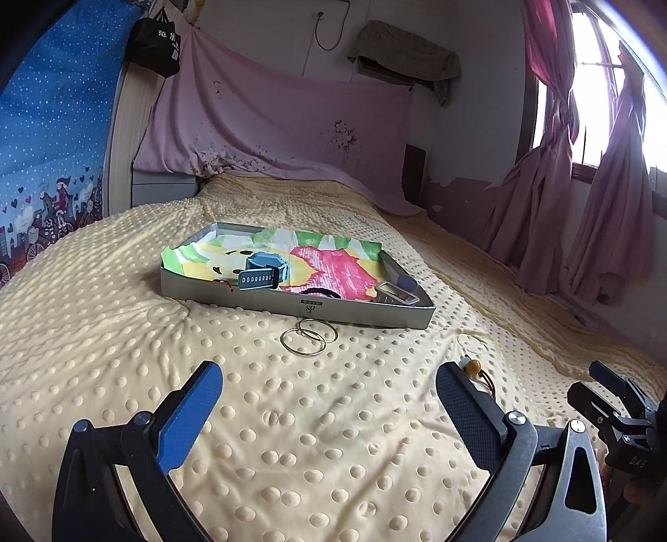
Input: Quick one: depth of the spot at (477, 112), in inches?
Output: Maybe 43.7 inches.
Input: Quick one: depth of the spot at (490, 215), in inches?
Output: Maybe 42.0 inches.
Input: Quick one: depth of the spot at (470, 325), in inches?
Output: Maybe 14.3 inches.
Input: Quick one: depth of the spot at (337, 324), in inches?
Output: Maybe 11.7 inches.
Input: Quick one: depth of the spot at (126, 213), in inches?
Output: Maybe 17.3 inches.
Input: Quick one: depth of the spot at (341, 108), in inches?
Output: Maybe 56.4 inches.
